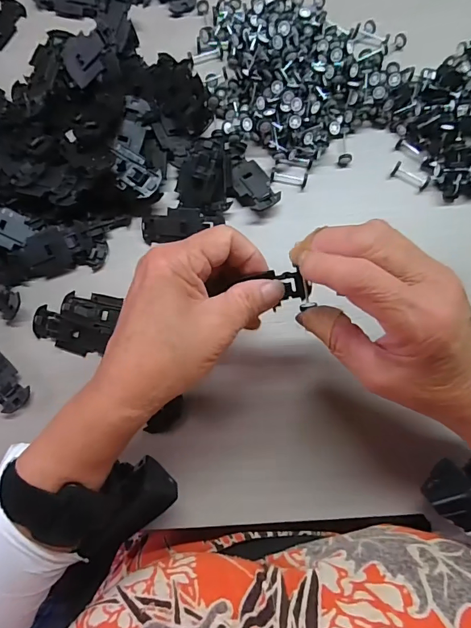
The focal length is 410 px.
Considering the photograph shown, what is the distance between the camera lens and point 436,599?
0.647 feet

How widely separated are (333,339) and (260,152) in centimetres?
19.3

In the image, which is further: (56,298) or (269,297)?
(56,298)

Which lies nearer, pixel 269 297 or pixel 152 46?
pixel 269 297

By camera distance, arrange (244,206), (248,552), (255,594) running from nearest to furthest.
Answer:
(255,594), (248,552), (244,206)

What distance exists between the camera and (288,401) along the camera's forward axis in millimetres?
322

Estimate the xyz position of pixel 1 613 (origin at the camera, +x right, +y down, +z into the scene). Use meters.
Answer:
(-0.125, 0.160, 0.207)

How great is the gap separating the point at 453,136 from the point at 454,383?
0.232 metres

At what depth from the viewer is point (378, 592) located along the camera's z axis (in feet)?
0.658

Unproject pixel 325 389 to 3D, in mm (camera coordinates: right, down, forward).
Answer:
(69, 60, 319)

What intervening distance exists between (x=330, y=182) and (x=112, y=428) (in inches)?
10.37

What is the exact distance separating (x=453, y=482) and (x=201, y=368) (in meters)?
0.188

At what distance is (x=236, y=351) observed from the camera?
0.312m

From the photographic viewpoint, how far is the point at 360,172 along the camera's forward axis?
0.354 meters

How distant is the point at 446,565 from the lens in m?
0.215

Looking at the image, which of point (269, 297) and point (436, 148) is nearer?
point (269, 297)

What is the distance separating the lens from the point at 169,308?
0.206 metres

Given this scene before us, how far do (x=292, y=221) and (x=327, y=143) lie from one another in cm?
7.1

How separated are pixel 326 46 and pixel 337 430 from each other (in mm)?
302

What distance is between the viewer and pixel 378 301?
0.192m

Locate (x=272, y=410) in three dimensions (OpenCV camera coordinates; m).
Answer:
(0.028, 0.077, 0.322)

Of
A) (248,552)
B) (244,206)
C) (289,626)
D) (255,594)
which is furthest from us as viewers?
(244,206)

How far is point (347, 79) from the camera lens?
341 millimetres
